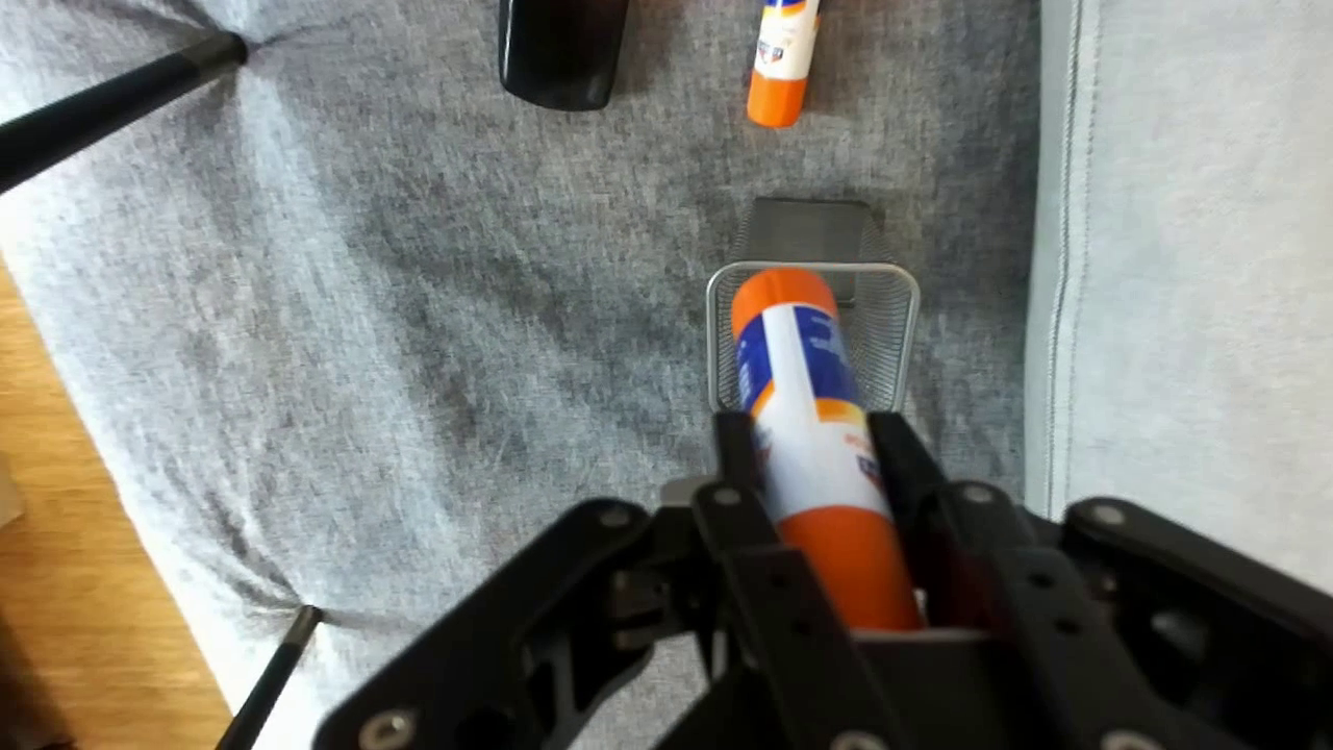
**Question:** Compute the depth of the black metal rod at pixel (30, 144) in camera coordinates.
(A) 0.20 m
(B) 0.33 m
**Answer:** (B)

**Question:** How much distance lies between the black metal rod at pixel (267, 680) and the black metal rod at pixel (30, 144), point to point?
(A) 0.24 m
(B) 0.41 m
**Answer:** (B)

